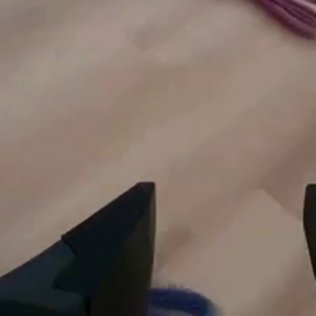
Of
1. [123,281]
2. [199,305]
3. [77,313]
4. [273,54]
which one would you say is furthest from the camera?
[273,54]

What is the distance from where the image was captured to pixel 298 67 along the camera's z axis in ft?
1.068

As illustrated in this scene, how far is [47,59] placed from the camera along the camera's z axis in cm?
30.4

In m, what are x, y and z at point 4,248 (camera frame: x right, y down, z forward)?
(-0.077, 0.046, 0.241)

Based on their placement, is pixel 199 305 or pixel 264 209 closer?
pixel 199 305

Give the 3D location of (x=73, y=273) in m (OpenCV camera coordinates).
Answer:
(-0.011, 0.016, 0.066)

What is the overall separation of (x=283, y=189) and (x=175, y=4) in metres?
0.166

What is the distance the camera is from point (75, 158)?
270 mm

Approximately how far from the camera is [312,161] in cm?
28.6

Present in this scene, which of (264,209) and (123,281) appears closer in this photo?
(123,281)

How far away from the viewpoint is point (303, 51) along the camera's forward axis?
334mm

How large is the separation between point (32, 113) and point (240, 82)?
0.138m

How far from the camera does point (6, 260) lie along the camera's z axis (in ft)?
0.781

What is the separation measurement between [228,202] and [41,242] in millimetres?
104

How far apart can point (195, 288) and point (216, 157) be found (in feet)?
0.265

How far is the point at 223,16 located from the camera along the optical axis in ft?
1.128

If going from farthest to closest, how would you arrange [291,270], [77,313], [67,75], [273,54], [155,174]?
[273,54] > [67,75] > [155,174] > [291,270] > [77,313]

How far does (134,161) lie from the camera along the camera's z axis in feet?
0.896

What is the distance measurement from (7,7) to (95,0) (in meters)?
0.061

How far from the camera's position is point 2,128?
27.5 cm

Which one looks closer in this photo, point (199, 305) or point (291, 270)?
point (199, 305)

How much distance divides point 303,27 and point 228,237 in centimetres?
18.6

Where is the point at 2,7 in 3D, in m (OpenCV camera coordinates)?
(-0.109, -0.106, 0.323)
